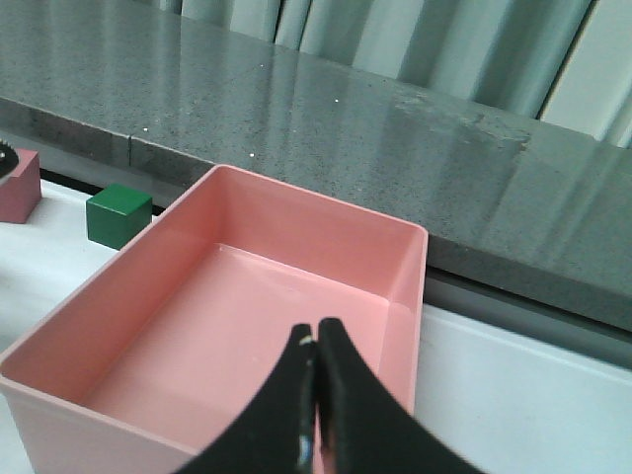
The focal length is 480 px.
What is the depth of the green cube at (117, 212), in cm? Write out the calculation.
True span ≈ 6.6 cm
Edge pixels: (107, 245), (126, 187)
Span in the image = √((126 − 107)² + (245 − 187)²) = 61 px
Depth = focal length × true span / span in the image = 480 × 6.6 / 61 = 51.9 cm
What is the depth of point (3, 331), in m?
0.41
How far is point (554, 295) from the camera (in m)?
0.51
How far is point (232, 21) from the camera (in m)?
1.02
